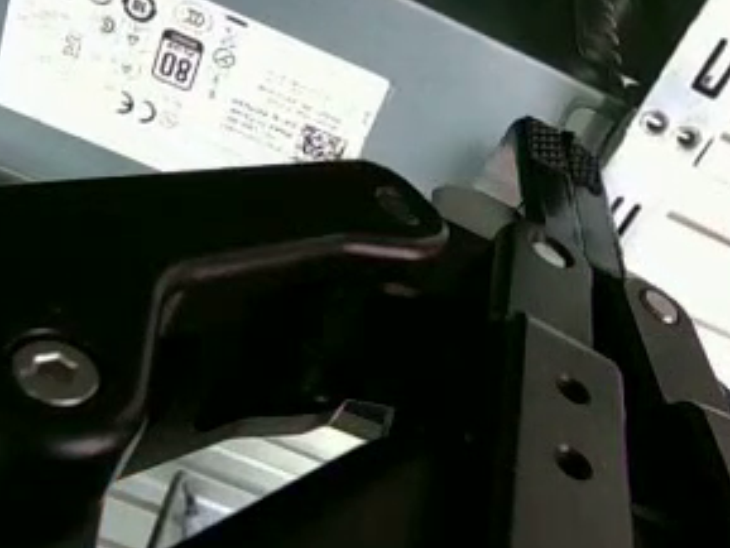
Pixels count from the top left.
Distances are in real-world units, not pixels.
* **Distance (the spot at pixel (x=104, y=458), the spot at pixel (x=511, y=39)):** 151mm.
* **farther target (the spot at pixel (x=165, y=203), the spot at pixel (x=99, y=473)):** The spot at pixel (x=165, y=203).
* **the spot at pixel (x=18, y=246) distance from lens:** 86mm.
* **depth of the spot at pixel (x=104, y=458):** 73mm.
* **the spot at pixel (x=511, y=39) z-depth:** 202mm.
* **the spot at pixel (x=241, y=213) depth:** 102mm.
